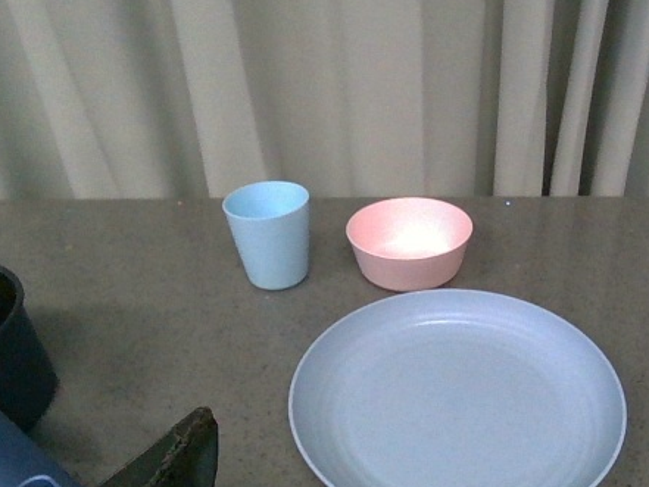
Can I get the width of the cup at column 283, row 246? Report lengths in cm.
Approximately 6.5 centimeters.
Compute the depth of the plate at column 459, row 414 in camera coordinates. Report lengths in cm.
I'd say 40.3 centimeters.
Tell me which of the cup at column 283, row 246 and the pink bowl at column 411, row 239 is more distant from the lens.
The pink bowl, it's more distant.
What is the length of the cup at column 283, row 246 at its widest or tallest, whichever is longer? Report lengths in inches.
Roughly 4.0 inches.
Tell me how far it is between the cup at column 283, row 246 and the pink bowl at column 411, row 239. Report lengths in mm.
Just about 142 millimeters.
